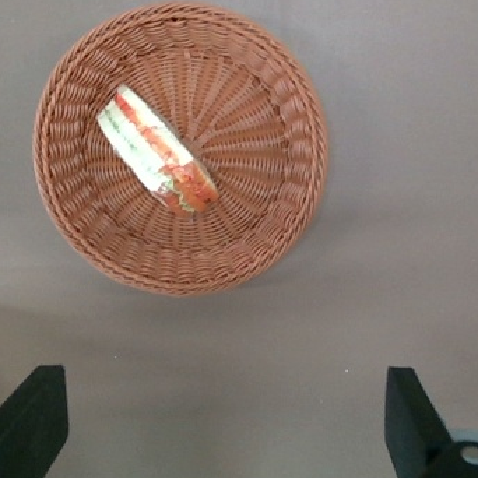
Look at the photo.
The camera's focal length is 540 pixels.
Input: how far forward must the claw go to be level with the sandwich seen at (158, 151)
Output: Only counting the approach direction, the sandwich seen at (158, 151) is forward of the fingertip plane by 33.6 centimetres.
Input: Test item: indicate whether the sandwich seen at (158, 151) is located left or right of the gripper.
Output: To reach the sandwich seen at (158, 151), the hand has to go left.
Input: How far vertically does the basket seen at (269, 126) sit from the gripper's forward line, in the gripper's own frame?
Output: The tool-frame vertical offset from the gripper line to the basket seen at (269, 126) comes out to 6.2 centimetres up.
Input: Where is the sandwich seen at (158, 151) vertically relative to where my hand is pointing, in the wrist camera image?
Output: Aligning the fingers with the sandwich seen at (158, 151), as seen in the wrist camera, takes a vertical move of 4.2 centimetres up.
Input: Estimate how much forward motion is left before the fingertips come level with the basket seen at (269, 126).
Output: Along where the gripper points, the separation between its tips and the basket seen at (269, 126) is 43.7 centimetres.
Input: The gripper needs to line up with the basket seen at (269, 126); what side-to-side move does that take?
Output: Taken left-right from the claw, the basket seen at (269, 126) is located 1.3 centimetres to the right.
